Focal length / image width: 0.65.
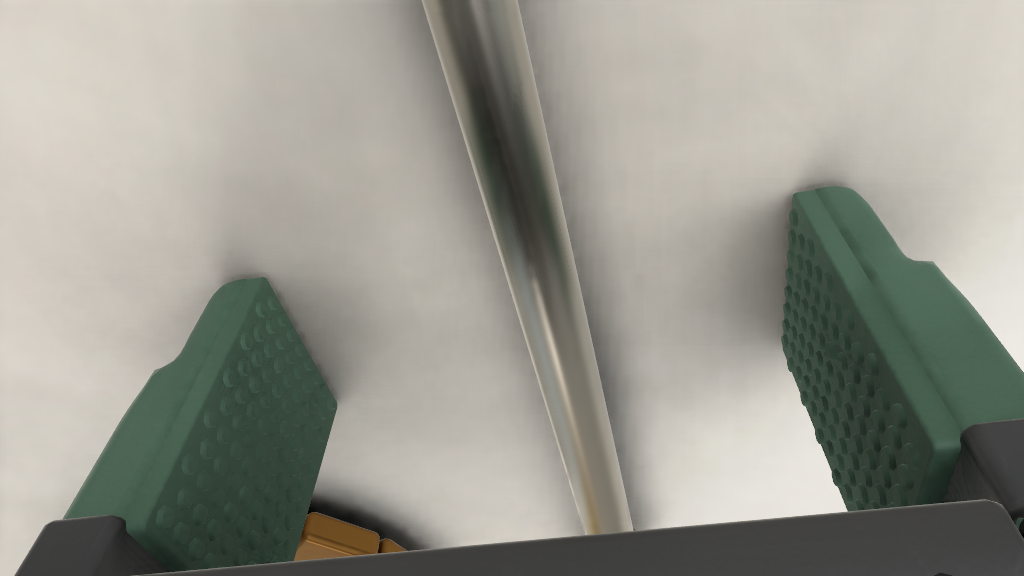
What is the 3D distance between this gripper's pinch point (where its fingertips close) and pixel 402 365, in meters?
0.031

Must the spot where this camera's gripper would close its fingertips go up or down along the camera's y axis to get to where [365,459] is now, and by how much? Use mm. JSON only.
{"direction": "down", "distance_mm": 37}

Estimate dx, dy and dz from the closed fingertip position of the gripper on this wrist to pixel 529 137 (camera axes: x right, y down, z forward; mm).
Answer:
(-2, -26, -36)

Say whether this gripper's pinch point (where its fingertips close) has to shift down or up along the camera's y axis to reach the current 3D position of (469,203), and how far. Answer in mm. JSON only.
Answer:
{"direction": "up", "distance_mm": 19}

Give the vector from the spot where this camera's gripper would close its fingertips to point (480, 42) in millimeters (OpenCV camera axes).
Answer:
(-8, -36, -46)

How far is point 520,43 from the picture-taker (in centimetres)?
8.9

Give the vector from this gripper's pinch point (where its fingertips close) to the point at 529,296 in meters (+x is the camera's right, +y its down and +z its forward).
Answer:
(-0.001, -0.003, -0.019)

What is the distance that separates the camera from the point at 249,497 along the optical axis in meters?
0.110

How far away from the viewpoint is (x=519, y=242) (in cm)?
10.5

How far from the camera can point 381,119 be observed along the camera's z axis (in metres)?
0.106

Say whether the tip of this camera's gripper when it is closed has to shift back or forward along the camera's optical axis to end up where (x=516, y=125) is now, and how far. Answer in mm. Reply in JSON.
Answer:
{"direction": "back", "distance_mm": 38}

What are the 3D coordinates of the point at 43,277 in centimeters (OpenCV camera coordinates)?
(-8.9, -0.2, 12.8)

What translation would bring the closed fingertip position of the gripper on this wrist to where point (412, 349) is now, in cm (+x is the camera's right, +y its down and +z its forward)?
(-2.5, 0.8, 0.8)

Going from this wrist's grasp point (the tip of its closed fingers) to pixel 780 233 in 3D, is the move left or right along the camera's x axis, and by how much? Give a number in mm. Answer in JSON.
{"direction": "right", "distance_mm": 43}

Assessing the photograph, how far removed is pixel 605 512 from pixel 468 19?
11.3 cm

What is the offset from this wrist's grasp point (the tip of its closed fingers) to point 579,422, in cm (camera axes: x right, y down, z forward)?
(0.9, 2.2, 0.2)

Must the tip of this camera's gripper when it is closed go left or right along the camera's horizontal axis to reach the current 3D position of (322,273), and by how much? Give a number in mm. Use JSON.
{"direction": "left", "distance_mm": 40}

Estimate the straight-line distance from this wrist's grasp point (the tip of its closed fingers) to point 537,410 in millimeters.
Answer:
30
